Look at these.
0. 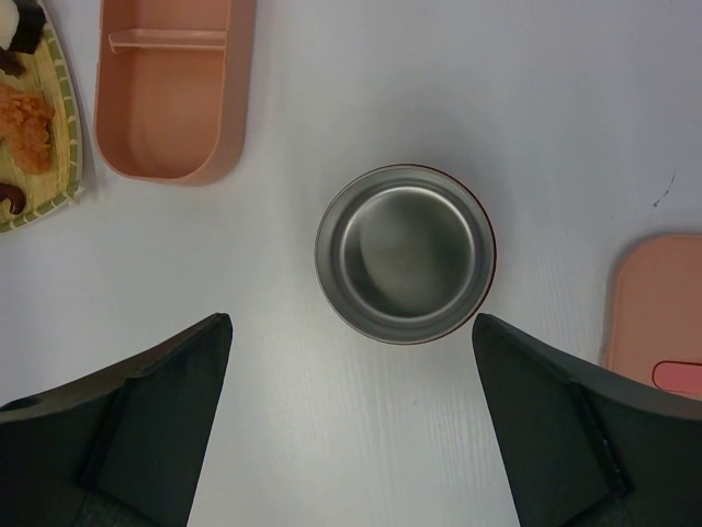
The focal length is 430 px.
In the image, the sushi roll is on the left.
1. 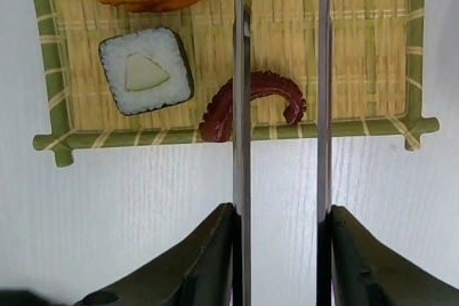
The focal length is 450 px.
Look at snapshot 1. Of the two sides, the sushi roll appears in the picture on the left.
